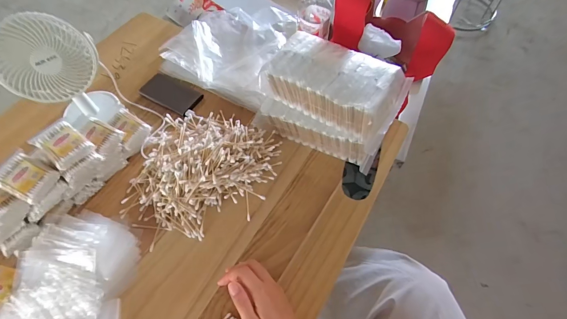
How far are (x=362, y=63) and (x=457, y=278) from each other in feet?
2.572

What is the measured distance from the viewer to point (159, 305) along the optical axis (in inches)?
17.80

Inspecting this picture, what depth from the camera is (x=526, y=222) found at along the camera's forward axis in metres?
1.032

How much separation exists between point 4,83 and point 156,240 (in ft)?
1.129

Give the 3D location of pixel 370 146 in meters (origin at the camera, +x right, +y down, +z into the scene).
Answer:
(0.132, -0.020, 0.459)

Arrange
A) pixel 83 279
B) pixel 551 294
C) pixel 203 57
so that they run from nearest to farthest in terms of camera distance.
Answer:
1. pixel 83 279
2. pixel 203 57
3. pixel 551 294

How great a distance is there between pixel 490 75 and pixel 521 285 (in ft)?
3.355

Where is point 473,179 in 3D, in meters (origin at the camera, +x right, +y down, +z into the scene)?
(0.808, 0.084, 1.280)

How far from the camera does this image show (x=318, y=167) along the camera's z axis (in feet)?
1.891

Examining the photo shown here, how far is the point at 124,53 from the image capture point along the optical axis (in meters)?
0.736

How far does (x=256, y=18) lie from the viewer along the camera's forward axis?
2.458 feet

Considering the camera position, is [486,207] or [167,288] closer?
[167,288]

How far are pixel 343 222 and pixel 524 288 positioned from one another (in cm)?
77.3

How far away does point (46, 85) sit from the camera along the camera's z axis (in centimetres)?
50.5

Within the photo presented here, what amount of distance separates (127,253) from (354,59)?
48.4 cm

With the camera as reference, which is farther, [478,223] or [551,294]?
[478,223]

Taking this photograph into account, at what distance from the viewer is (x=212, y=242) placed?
503 millimetres

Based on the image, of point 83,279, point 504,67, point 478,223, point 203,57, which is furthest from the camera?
point 504,67

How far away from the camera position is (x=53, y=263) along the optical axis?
45.6cm

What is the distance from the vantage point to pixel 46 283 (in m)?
0.448

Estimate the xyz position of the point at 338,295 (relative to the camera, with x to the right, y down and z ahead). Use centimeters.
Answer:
(9.8, 23.9, 53.0)

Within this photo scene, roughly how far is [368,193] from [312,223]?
11.8cm
